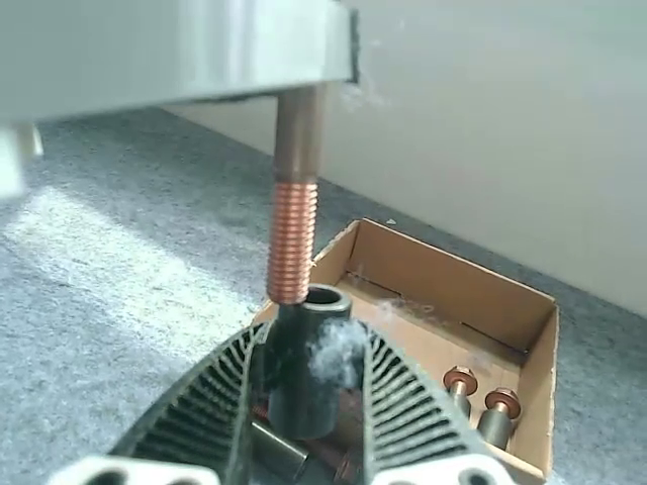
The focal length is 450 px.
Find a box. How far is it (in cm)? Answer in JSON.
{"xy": [450, 312], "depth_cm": 35.1}
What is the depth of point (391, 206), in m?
0.506
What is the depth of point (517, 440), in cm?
25.7
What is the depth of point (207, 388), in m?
0.094
